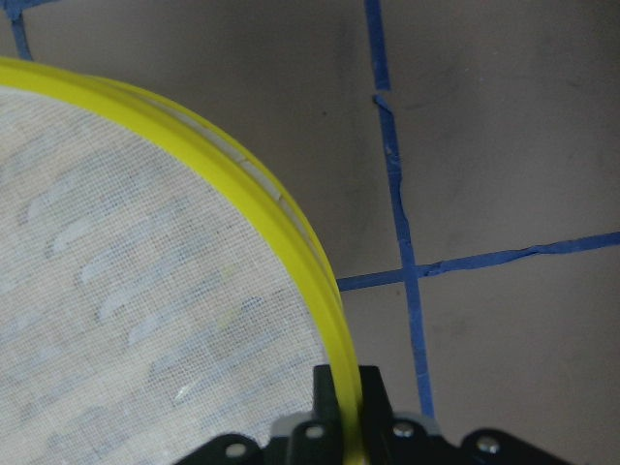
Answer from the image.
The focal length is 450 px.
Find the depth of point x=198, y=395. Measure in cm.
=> It's 16.9 cm away.
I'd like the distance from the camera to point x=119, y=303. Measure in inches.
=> It's about 6.4 in away.
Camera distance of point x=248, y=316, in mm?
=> Close to 161 mm.
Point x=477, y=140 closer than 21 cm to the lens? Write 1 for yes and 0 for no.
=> 0
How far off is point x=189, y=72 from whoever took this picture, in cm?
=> 31.4 cm.
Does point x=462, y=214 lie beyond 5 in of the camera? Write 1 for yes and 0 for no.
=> 1
